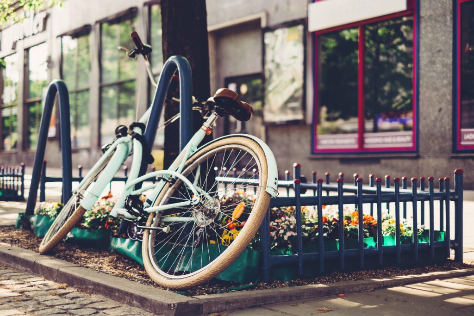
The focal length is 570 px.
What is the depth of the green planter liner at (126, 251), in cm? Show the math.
Opposite edges: (110, 237), (142, 265)
Physical size ~ 36.3 cm
Apparent size = sqrt((142 - 110)**2 + (265 - 237)**2) = 43 px
Depth = focal length * physical size / apparent size = 570 * 36.3 / 43 = 481.2 cm
